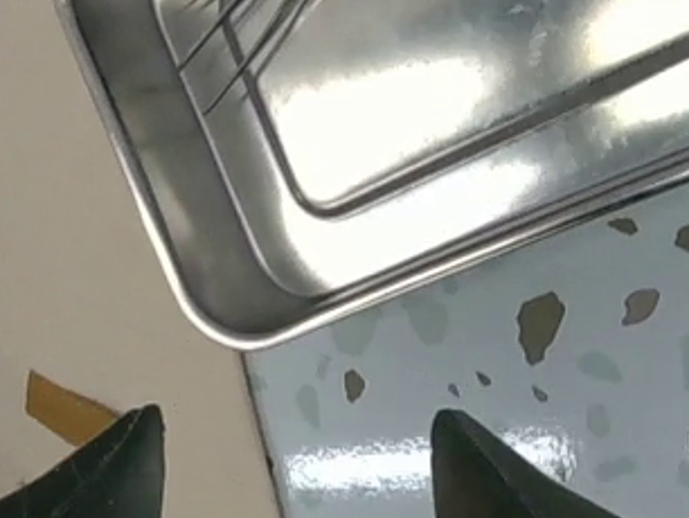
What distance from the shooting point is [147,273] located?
1.160 feet

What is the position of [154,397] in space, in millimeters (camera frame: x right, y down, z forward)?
(-79, 58, 363)

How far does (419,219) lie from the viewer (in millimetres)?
304

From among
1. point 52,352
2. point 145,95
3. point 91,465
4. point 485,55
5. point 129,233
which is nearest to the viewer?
point 91,465

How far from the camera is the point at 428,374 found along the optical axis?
1.024 feet

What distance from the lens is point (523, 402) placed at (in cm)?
29.8

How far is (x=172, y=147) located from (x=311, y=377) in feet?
0.325

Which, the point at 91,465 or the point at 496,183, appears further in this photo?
the point at 496,183

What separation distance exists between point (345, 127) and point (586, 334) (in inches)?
4.20

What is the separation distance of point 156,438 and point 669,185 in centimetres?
15.6

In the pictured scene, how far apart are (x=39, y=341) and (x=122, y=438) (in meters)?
0.284

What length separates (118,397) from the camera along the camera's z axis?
1.220ft

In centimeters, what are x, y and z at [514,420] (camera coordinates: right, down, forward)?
(5.7, 5.5, 30.1)

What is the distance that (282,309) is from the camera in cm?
31.5

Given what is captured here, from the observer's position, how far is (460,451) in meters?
0.124

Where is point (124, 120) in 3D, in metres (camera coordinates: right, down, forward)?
(-0.075, -0.047, 0.302)

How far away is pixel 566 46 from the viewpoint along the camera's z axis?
27.4 centimetres

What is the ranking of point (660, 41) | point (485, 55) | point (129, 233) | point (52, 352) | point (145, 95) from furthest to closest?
1. point (52, 352)
2. point (129, 233)
3. point (145, 95)
4. point (485, 55)
5. point (660, 41)

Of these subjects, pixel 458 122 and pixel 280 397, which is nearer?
pixel 458 122

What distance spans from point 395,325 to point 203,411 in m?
0.092

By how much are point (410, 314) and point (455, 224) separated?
0.036 meters

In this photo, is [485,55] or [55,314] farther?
[55,314]

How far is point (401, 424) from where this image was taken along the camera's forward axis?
1.049 feet
